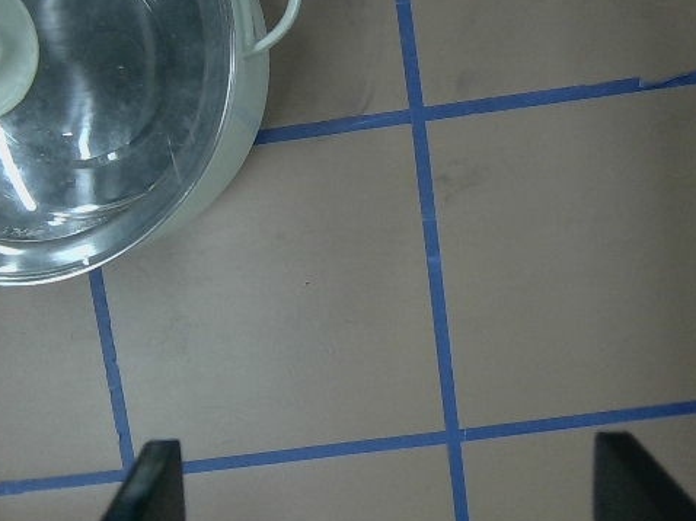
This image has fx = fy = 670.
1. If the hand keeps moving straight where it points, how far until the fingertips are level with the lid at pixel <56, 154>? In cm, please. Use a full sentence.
Looking down the gripper's axis, the fingertips are behind the lid at pixel <56, 154> by 24.4 centimetres.
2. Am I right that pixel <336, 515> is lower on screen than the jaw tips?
Yes.
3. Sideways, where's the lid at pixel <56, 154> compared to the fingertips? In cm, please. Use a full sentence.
The left/right gap between the gripper fingers and the lid at pixel <56, 154> measures 17.6 centimetres to the left.
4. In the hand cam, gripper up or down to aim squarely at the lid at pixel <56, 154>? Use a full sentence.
To point right at the lid at pixel <56, 154>, the image-frame shift for the gripper is up.
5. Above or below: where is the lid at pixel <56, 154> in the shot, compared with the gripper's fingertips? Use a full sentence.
In the shot, the lid at pixel <56, 154> is above the gripper's fingertips.
